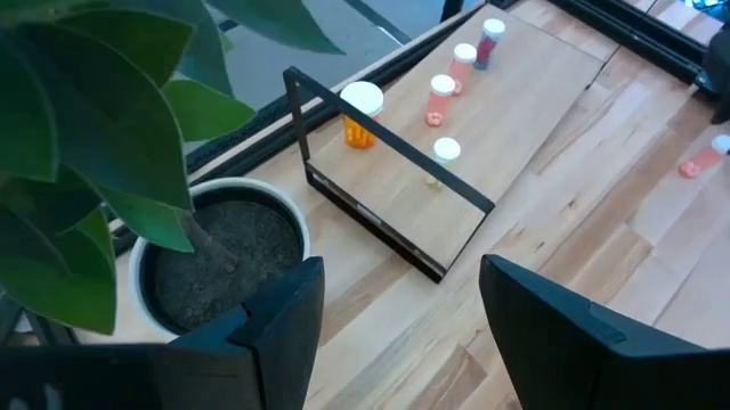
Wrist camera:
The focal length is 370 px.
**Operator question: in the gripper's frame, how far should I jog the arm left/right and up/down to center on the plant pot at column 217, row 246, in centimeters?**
Left 11.8cm, then down 5.9cm

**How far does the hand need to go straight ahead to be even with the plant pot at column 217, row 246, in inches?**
About 5.5in

